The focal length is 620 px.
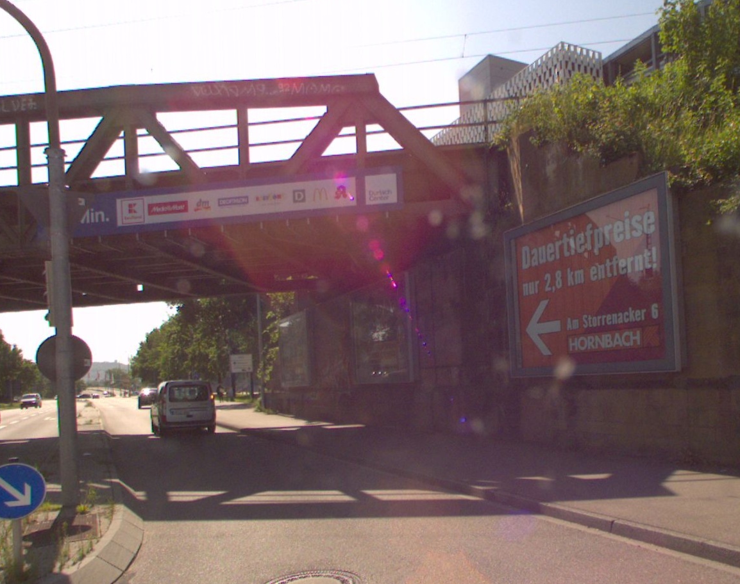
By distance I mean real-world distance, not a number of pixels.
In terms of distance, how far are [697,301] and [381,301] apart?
10.3m

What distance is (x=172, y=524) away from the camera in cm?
745

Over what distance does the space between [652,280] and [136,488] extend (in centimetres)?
882

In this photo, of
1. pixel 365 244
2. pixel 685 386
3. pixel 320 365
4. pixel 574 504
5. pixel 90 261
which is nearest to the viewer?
pixel 574 504

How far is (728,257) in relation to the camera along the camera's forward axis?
798 centimetres

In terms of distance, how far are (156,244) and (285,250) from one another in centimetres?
358

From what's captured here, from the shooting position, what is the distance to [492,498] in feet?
24.6

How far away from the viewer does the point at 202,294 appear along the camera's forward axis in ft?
84.2

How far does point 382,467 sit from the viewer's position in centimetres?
1065

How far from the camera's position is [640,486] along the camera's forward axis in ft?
24.0

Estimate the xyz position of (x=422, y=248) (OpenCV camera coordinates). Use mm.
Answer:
(1636, -1196, 18366)

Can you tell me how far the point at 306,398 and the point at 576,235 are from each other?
1641 cm

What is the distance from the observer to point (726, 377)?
25.8 feet

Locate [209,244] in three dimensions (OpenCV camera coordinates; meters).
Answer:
(-3.76, -1.06, 15.76)

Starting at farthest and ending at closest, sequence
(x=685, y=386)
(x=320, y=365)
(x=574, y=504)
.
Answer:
(x=320, y=365), (x=685, y=386), (x=574, y=504)

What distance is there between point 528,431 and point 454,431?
111 inches

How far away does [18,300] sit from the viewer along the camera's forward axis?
80.3ft

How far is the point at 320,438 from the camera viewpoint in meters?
16.9

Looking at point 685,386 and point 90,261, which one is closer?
point 685,386

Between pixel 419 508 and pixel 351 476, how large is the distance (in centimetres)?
311

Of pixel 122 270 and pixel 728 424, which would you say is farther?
pixel 122 270

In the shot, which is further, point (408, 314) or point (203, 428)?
point (203, 428)

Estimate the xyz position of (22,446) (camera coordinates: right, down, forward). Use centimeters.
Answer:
(-1170, 528, 2208)
